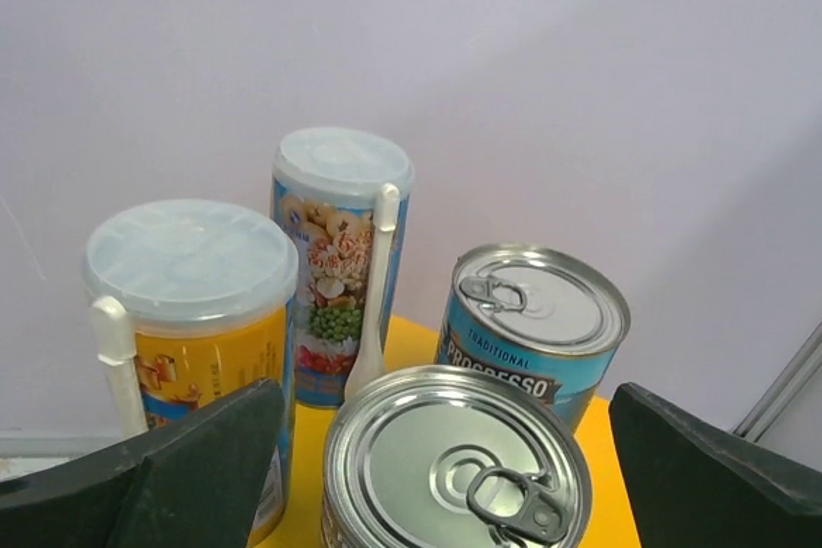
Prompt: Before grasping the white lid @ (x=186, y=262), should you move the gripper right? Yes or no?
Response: No

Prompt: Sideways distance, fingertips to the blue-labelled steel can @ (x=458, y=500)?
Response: For the blue-labelled steel can @ (x=458, y=500): 0.5 centimetres right.

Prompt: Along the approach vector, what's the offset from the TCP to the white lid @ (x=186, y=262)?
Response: 4.3 centimetres in the pointing direction.

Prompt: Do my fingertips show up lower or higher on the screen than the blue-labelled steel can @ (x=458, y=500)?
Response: The fingertips are higher in the photo.

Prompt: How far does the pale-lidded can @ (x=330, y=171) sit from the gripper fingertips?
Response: That's about 13.5 centimetres.

